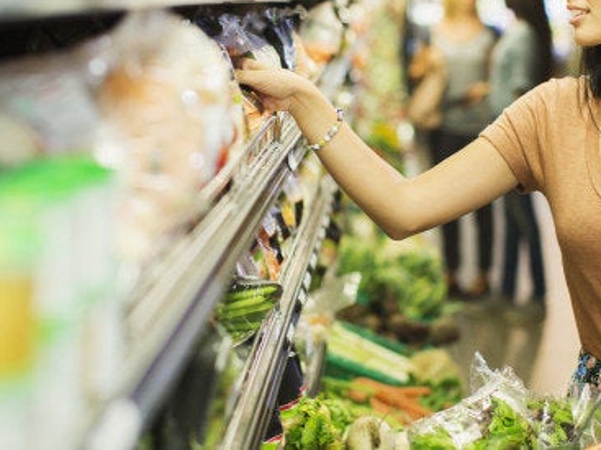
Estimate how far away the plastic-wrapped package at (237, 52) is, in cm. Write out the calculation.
Edge pixels: (225, 14), (264, 124)
True size ~ 23.9 cm
Size in the image = sqrt((264 - 225)**2 + (124 - 14)**2) = 117 px
Focal length ~ 1090 px
Distance from the camera = focal length * true size / size in the image = 1090 * 23.9 / 117 = 222.7 cm
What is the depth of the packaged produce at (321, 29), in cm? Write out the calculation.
Edge pixels: (322, 3), (322, 64)
True size ~ 19.8 cm
Size in the image = 64 - 3 = 61 px
Distance from the camera = focal length * true size / size in the image = 1090 * 19.8 / 61 = 353.8 cm
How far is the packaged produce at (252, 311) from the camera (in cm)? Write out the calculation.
Edge pixels: (276, 282), (234, 344)
True size ~ 13.6 cm
Size in the image = sqrt((276 - 234)**2 + (344 - 282)**2) = 75 px
Distance from the camera = focal length * true size / size in the image = 1090 * 13.6 / 75 = 197.7 cm
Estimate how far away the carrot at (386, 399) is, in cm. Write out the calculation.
Edge pixels: (351, 397), (428, 408)
True size ~ 26.0 cm
Size in the image = sqrt((428 - 351)**2 + (408 - 397)**2) = 78 px
Distance from the camera = focal length * true size / size in the image = 1090 * 26.0 / 78 = 363.3 cm
